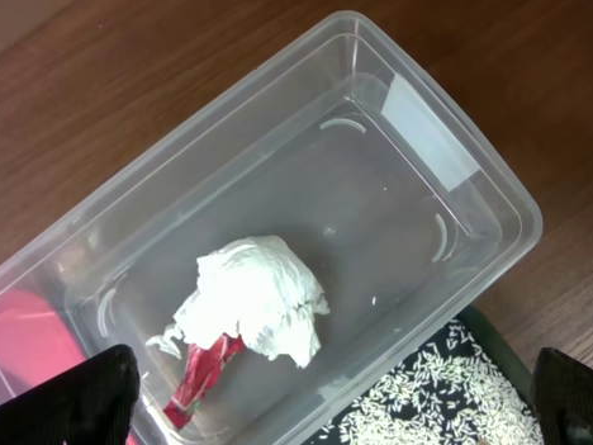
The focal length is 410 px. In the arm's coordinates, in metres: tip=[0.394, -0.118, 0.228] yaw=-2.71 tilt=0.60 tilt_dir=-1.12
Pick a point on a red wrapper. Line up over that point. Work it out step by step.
Red wrapper: pixel (207, 361)
Where the gripper would land: (340, 310)
Error right in the picture ~ -0.097 m
Error up in the picture ~ -0.037 m
Picture right, in the arm's axes = (cos(yaw), sin(yaw)) = (cos(-2.71), sin(-2.71)) = (-0.908, -0.418)
Picture up, in the arm's axes = (-sin(yaw), cos(yaw)) = (0.418, -0.908)
Move = error right * picture right + error up * picture up = -0.097 * (-0.908, -0.418) + (-0.037) * (0.418, -0.908) = (0.073, 0.074) m
Target = tip + move = (0.394, -0.118) + (0.073, 0.074) = (0.467, -0.044) m
Length of the move = sqrt(0.073**2 + 0.074**2) = 0.104 m
Lined up before the move (within 0.02 m)? 0.104 >= 0.02, so no
